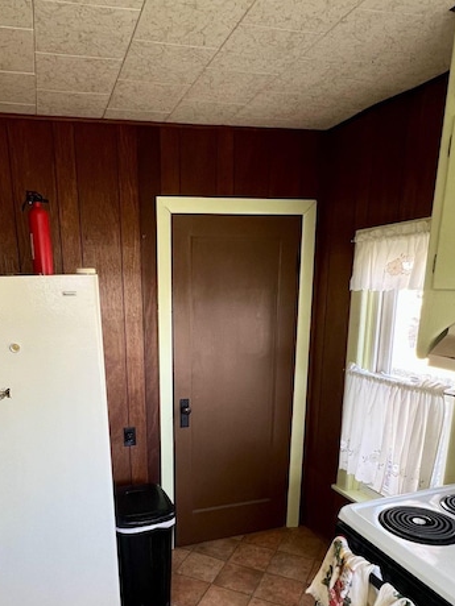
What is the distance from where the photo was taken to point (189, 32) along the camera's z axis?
6.05 ft

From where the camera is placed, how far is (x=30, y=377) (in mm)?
1640

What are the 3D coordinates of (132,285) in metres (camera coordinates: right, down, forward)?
(-0.56, -0.08, 2.68)

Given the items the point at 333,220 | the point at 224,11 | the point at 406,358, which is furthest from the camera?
the point at 333,220

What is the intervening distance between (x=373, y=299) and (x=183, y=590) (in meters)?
1.99

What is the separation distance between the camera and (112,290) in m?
2.64

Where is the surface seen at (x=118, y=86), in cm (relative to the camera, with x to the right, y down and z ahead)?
(-50, -92, 223)

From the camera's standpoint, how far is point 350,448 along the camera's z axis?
2687 mm

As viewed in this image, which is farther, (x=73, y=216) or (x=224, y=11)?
(x=73, y=216)

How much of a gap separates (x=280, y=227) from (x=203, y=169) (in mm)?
575

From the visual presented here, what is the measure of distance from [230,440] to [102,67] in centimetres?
209

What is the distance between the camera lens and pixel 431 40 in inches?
79.3

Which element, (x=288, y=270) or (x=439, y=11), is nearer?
(x=439, y=11)

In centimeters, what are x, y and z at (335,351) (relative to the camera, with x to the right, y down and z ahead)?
(64, 33, 290)

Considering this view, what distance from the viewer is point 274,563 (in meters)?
2.69

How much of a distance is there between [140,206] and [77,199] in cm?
35

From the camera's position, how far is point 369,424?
2.56 m

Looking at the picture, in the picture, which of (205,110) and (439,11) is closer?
(439,11)

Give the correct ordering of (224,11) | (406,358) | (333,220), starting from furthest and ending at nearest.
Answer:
1. (333,220)
2. (406,358)
3. (224,11)

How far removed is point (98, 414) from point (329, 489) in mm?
1820

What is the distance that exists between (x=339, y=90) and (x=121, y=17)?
1.12 metres

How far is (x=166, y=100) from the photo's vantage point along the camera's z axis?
7.99 ft

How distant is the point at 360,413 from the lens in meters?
2.63
